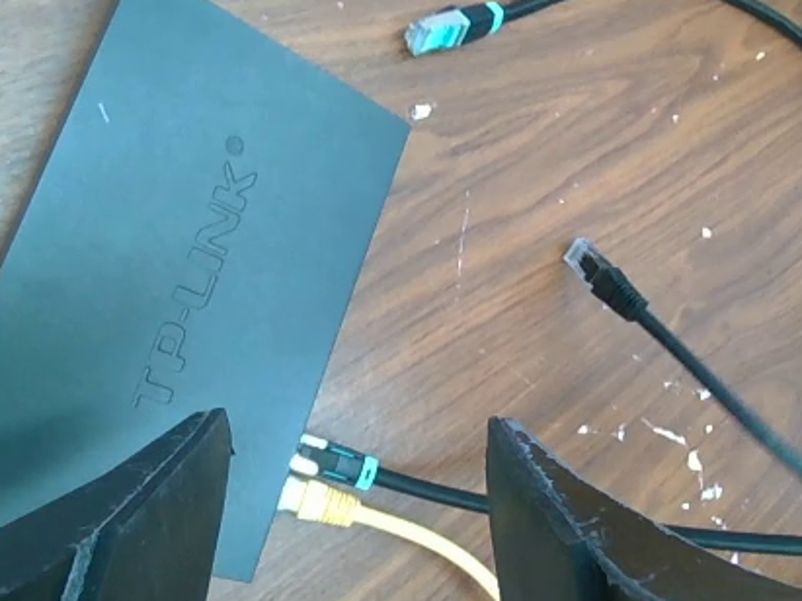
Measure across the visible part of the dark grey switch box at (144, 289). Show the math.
Actual span ~ 9.7 cm
Endpoints: (17, 232), (324, 369)
Span in the image = sqrt((324 - 17)**2 + (369 - 232)**2) = 336 px
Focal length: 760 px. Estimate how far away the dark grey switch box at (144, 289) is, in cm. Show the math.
Depth = focal length * actual span / span in the image = 760 * 9.7 / 336 = 21.9 cm
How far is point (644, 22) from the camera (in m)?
0.364
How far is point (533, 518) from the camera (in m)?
0.099
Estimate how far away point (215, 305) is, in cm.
22.6
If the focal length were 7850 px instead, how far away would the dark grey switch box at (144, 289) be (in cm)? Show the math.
Depth = focal length * actual span / span in the image = 7850 * 9.7 / 336 = 226.6 cm
